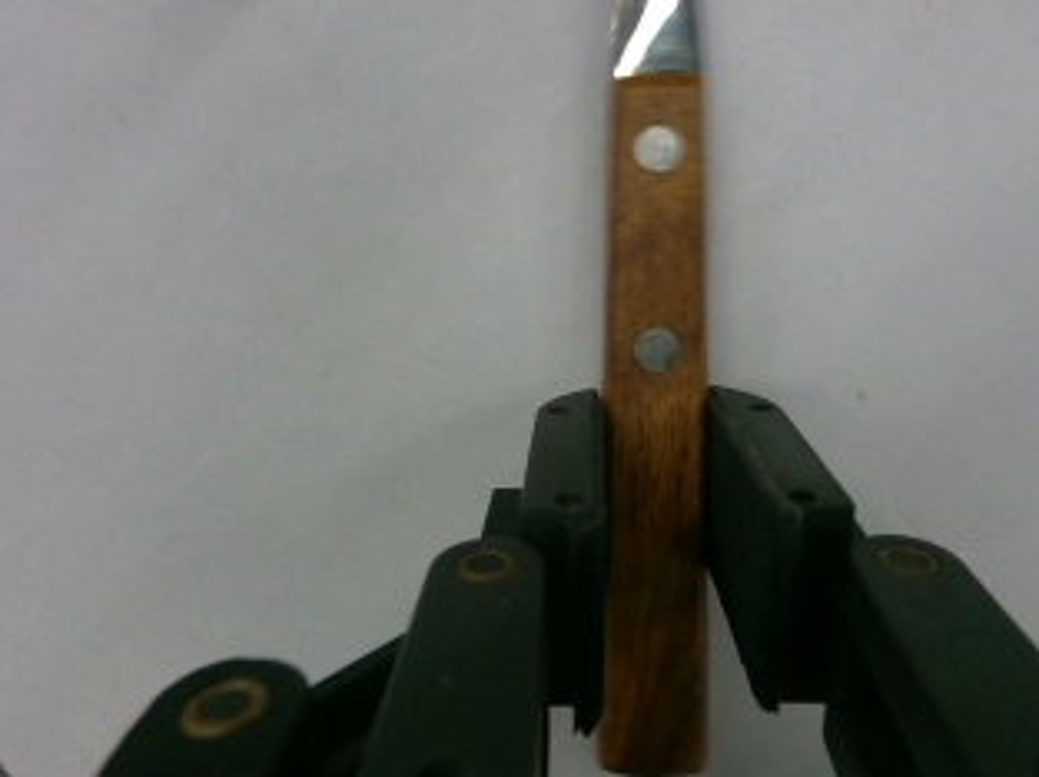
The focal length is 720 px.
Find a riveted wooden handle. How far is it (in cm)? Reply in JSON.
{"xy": [655, 400], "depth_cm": 8.9}
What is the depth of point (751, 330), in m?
0.11
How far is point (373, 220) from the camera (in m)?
0.11
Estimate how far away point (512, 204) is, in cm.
11.0
